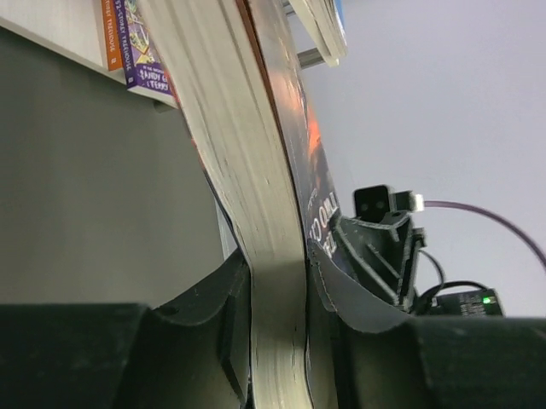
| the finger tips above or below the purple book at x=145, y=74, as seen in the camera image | below |
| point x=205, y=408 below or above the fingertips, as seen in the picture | below |
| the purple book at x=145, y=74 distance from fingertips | 42.1 cm |
